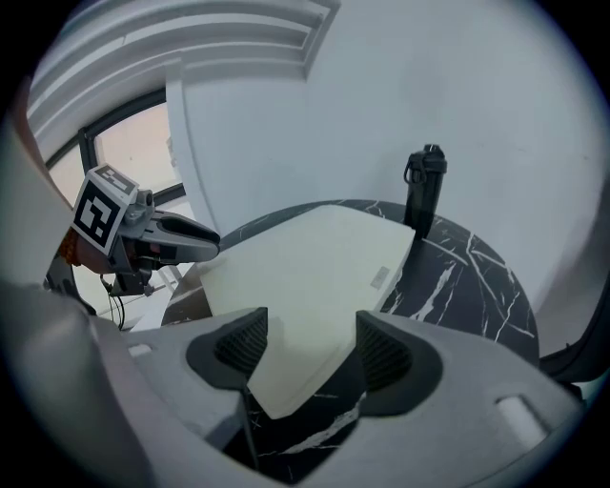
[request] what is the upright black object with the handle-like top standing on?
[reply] It's standing on the black marble-patterned table, next to the flat cream item.
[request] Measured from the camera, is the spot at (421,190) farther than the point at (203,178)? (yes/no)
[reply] No
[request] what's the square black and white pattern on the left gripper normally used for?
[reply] It's a fiducial marker, normally used so cameras can track position and orientation.
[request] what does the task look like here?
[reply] handling a flat cream-coloured item with two grippers
